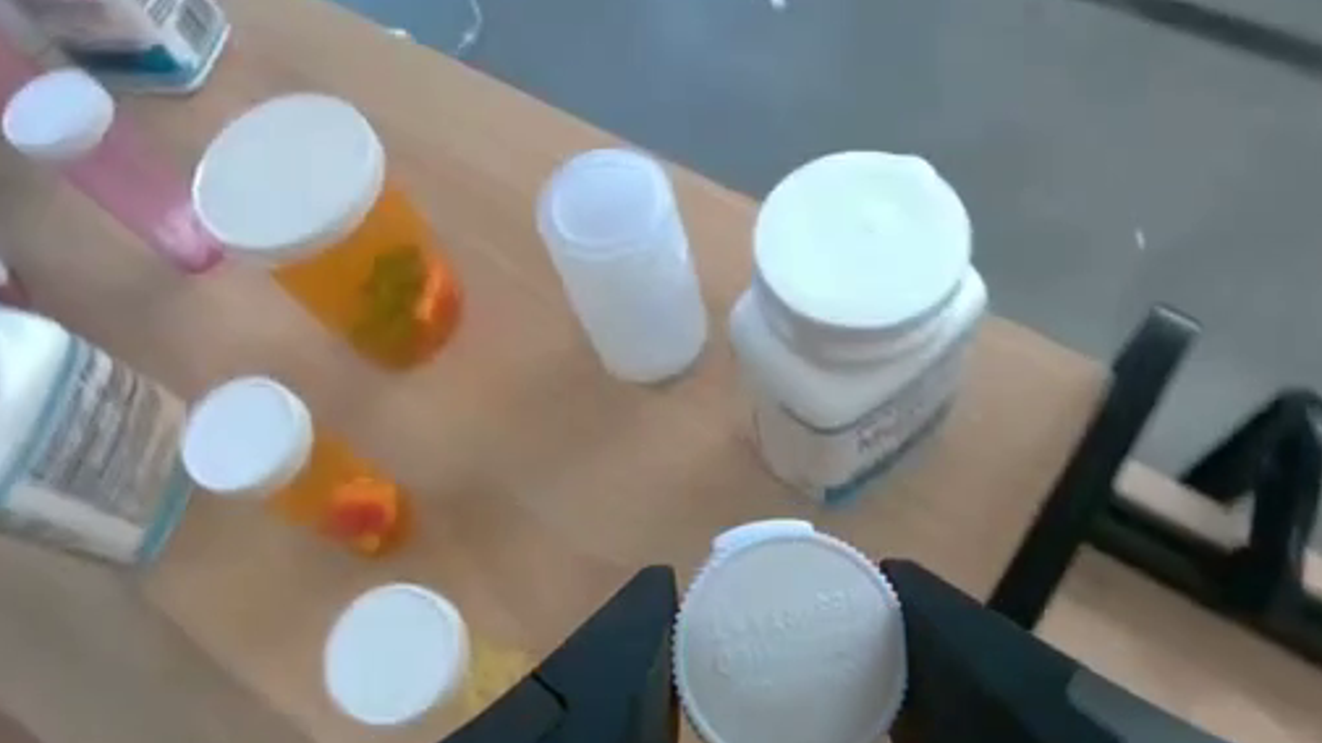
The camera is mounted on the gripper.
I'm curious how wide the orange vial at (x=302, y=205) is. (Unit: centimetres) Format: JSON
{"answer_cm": 3.9}

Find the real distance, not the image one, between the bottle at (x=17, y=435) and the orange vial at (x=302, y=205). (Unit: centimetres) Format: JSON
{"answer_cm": 8.2}

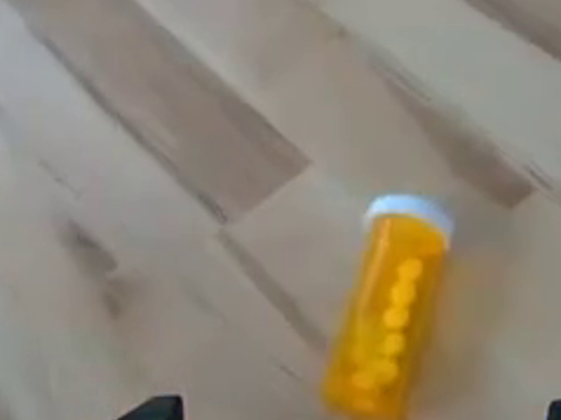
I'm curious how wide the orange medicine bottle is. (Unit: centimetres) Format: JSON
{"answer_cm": 2.4}

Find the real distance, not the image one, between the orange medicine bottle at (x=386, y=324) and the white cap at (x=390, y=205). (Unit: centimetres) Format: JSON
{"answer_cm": 3.5}

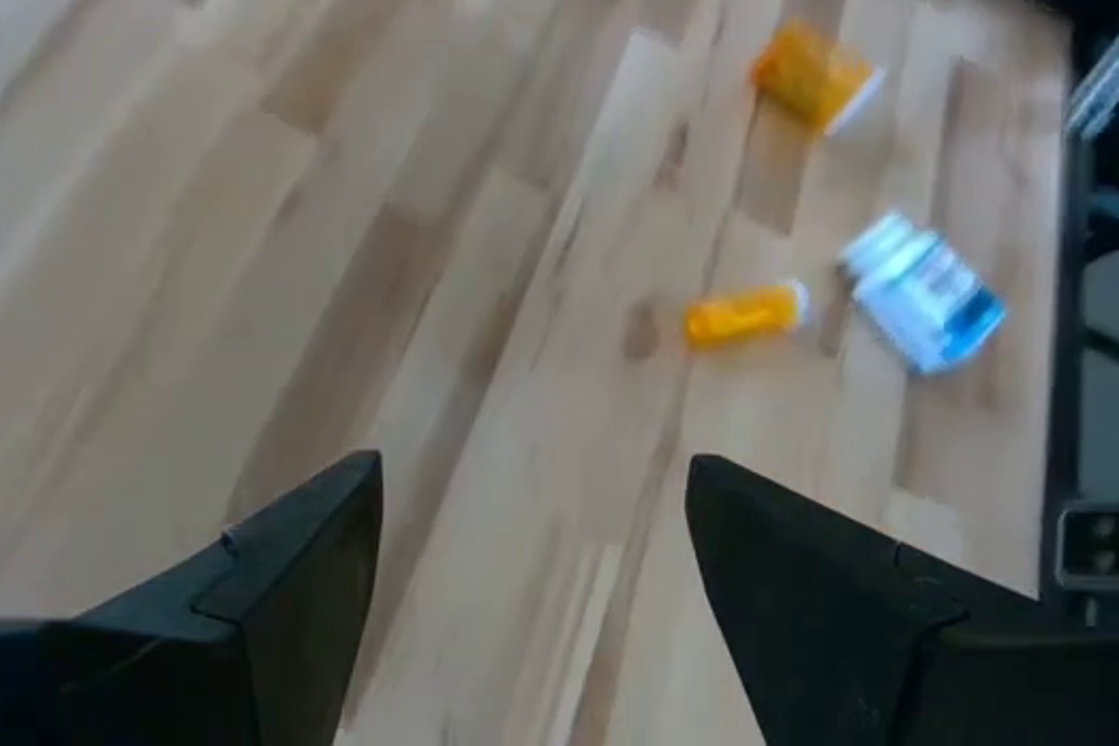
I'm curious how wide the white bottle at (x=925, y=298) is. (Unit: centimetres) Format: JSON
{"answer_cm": 5.5}

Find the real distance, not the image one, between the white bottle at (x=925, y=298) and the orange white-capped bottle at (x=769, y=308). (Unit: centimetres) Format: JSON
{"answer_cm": 8.5}

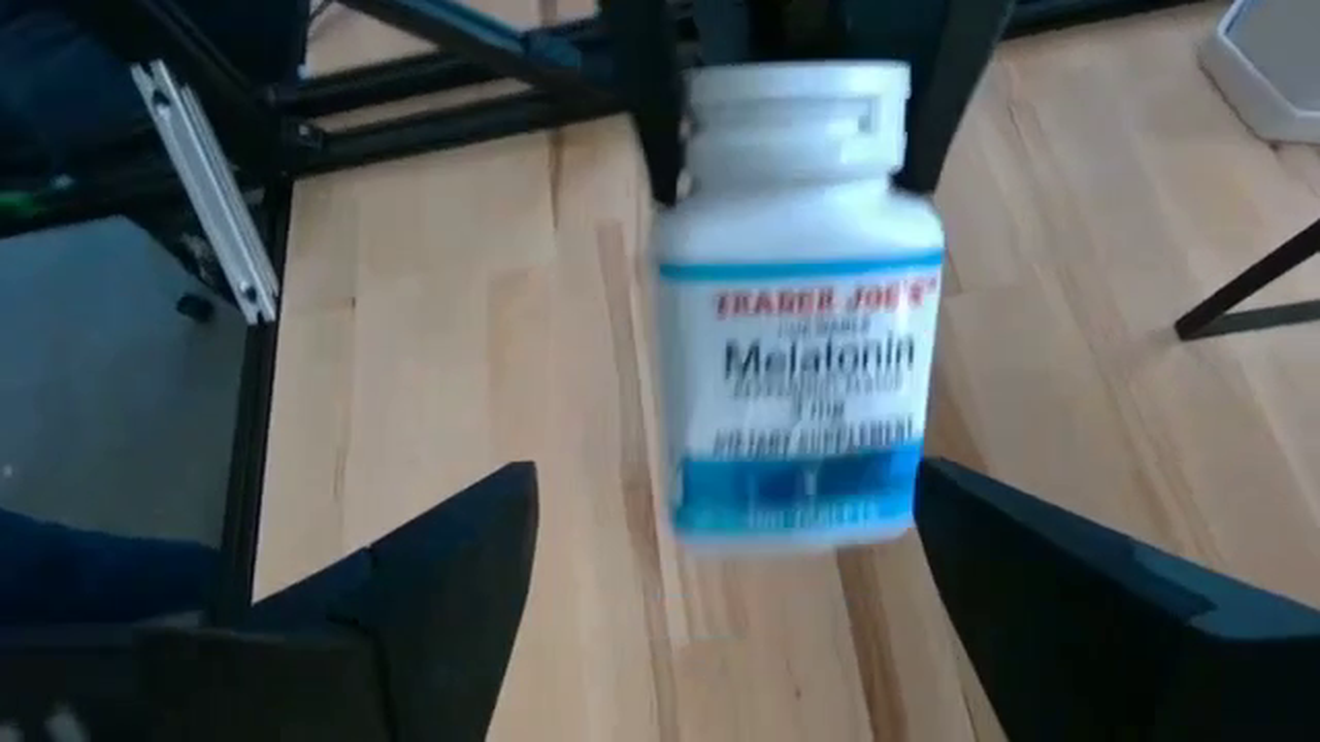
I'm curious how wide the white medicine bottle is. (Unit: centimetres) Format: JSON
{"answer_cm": 4.3}

